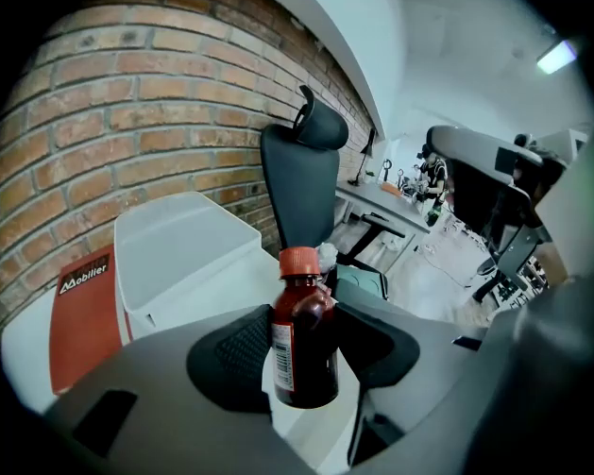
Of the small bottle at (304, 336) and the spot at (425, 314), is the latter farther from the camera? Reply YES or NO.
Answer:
YES.
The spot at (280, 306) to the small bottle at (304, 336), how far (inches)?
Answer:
0.9 inches.
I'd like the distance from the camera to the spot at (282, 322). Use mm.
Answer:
79 millimetres.
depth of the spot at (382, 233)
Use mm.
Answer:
1986 millimetres.
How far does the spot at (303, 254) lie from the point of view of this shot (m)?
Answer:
0.091 metres.
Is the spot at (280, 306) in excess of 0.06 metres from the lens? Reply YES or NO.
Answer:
YES.
